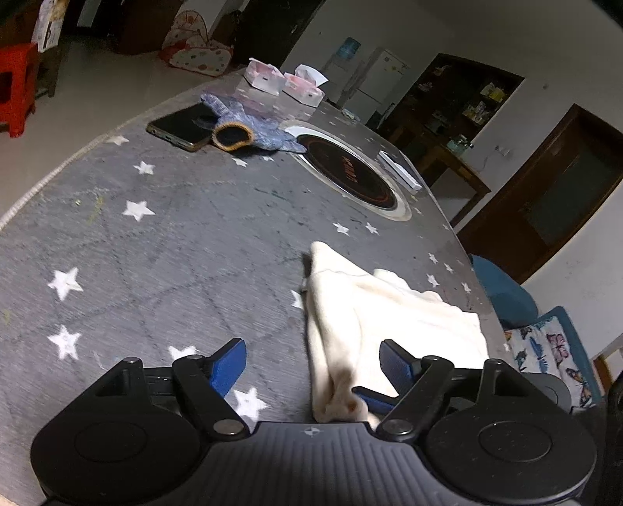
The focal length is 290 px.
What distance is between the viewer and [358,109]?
156.85 inches

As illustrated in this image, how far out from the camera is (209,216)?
0.800 feet

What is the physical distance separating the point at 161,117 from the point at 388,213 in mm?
398

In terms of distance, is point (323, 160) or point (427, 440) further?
point (323, 160)

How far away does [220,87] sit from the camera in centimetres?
51.5

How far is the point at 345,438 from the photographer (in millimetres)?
54

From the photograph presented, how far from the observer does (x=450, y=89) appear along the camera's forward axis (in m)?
3.18

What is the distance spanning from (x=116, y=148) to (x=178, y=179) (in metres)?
0.09

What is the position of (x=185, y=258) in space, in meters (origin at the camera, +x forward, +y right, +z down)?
(0.202, -0.095, -0.011)

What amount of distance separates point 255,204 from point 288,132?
0.866 feet

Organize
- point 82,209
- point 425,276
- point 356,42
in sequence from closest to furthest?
1. point 82,209
2. point 425,276
3. point 356,42

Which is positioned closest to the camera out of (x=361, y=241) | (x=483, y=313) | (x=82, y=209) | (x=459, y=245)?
(x=82, y=209)

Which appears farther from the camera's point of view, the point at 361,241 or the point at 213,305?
the point at 361,241

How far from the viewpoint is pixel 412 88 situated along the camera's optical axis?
3.94 m

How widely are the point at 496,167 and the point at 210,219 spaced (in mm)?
2857

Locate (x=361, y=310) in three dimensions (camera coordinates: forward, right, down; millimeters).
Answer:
(242, 41, 31)

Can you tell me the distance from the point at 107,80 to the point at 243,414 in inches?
108.27

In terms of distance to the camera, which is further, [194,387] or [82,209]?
[82,209]

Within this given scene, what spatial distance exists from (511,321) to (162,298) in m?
1.66

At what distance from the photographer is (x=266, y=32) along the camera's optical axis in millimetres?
3246

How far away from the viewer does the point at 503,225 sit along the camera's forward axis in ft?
6.99

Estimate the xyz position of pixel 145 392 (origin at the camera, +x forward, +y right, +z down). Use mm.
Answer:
(66, -47, 33)

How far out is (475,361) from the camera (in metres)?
0.28
